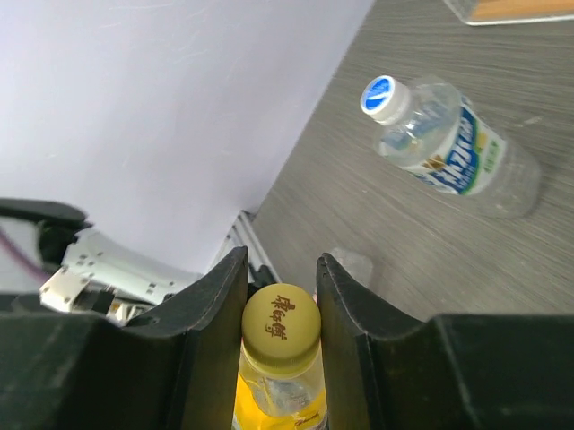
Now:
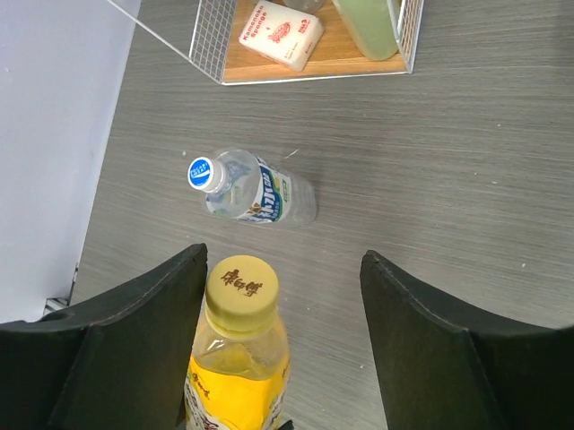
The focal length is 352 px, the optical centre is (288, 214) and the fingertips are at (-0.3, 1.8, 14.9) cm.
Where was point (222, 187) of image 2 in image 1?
[400, 123]
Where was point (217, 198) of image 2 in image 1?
[397, 142]
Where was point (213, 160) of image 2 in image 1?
[397, 81]
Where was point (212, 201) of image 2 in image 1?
[388, 143]
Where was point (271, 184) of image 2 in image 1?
[471, 139]
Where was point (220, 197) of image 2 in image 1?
[400, 142]
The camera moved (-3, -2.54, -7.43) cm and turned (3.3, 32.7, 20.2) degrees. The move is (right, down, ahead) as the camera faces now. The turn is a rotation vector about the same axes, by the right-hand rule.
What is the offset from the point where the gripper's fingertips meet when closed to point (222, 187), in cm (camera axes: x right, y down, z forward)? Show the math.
Same point in image 1: (400, 123)
Lens distortion: small
Corrected for the turn = (400, 123) rotated by (-3.3, -32.7, -20.2) degrees = (162, 147)
Disparity in x = 162 - 222 = -60 px
Pixels from centre = 162 - 288 = -126 px
Depth = (focal length · move right - pixels from centre · move ahead) / disparity = (352 · (-3) - (-126) · (-7.43)) / (-60) = (-1056 - 936.18) / (-60) = -1992.18 / (-60) = 33.2 cm
Right of the camera = (x - centre x) · depth / focal length = (222 - 288) · 33.2 / 352 = -6.2 cm
Down from the camera = (y - centre y) · depth / focal length = (187 - 214) · 33.2 / 352 = -2.5 cm
From the fingertips = (right, down, depth) - fingertips = (-6.2, -2.5, 33.2) - (-0.3, 1.8, 14.9) = (-5.9, -4.3, 18.3) cm
Between the fingers? no
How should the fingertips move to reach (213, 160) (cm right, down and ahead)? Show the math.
Same point in image 1: (397, 81)
Lens distortion: small
Corrected for the turn = (397, 81) rotated by (-3.3, -32.7, -20.2) degrees = (144, 107)
Disparity in x = 144 - 213 = -69 px
Pixels from centre = 144 - 288 = -144 px
Depth = (focal length · move right - pixels from centre · move ahead) / disparity = (352 · (-3) - (-144) · (-7.43)) / (-69) = (-1056 - 1069.92) / (-69) = -2125.92 / (-69) = 30.8 cm
Right of the camera = (x - centre x) · depth / focal length = (213 - 288) · 30.8 / 352 = -6.6 cm
Down from the camera = (y - centre y) · depth / focal length = (160 - 214) · 30.8 / 352 = -4.7 cm
From the fingertips = (right, down, depth) - fingertips = (-6.6, -4.7, 30.8) - (-0.3, 1.8, 14.9) = (-6.3, -6.5, 15.9) cm
Between the fingers? no
